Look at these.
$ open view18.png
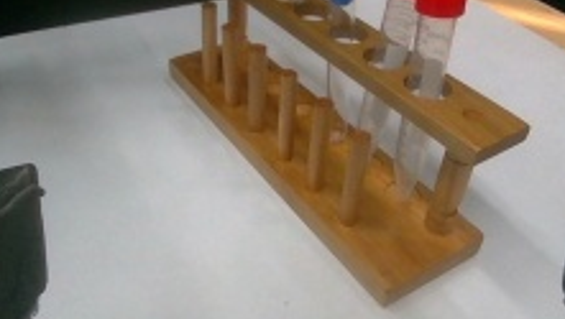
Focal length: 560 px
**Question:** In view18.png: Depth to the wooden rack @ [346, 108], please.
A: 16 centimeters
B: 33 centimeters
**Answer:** B: 33 centimeters

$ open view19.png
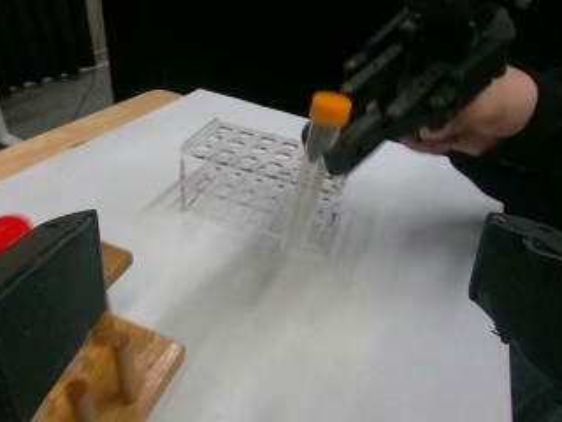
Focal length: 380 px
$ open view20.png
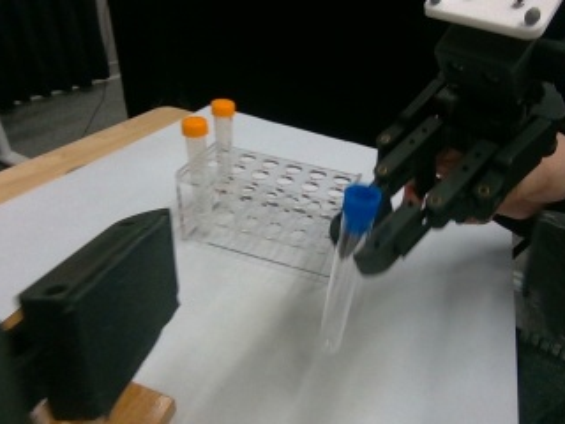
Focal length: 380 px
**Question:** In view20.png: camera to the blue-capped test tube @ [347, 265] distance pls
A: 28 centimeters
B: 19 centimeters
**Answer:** B: 19 centimeters

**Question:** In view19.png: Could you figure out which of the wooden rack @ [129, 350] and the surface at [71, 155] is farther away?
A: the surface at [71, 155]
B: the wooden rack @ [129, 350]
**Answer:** A: the surface at [71, 155]

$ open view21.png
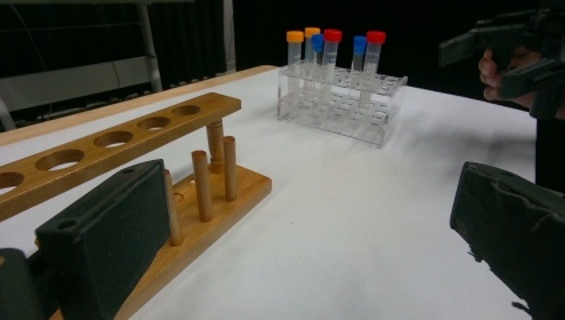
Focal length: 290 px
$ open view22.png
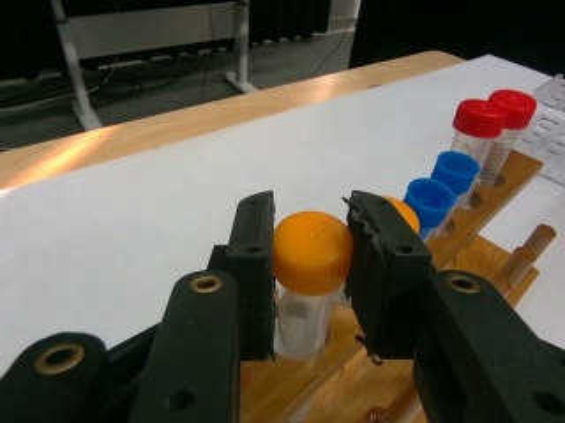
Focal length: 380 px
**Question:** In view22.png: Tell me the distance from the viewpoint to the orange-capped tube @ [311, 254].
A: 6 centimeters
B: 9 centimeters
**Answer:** B: 9 centimeters

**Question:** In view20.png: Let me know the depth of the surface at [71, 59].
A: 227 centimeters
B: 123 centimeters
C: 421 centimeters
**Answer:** A: 227 centimeters

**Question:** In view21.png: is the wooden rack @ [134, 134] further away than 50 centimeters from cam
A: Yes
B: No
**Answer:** B: No

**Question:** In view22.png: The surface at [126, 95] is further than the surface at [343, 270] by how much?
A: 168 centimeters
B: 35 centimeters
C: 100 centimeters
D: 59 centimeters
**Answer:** A: 168 centimeters

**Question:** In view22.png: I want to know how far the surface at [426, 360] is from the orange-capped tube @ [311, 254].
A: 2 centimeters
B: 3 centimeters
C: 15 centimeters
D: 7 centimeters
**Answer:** B: 3 centimeters

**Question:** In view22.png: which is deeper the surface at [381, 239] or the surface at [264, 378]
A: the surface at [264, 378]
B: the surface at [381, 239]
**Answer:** A: the surface at [264, 378]

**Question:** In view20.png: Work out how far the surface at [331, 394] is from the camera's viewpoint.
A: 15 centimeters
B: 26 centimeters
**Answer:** B: 26 centimeters

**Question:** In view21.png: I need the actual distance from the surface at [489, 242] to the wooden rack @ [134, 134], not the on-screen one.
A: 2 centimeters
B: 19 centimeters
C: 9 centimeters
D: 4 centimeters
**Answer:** B: 19 centimeters

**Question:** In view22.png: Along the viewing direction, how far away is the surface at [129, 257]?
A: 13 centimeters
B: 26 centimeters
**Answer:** B: 26 centimeters

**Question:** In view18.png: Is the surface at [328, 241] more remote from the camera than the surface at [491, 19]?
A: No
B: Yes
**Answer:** A: No

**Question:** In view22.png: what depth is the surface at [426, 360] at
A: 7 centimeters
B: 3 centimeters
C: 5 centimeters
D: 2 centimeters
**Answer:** A: 7 centimeters

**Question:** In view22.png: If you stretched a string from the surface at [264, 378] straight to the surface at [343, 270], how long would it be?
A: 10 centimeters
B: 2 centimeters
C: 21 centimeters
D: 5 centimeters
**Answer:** D: 5 centimeters

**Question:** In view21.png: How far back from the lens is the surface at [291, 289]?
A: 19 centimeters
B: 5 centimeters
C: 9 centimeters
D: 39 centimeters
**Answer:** A: 19 centimeters

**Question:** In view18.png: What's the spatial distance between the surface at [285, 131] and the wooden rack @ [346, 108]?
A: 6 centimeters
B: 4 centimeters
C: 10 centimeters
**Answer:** B: 4 centimeters

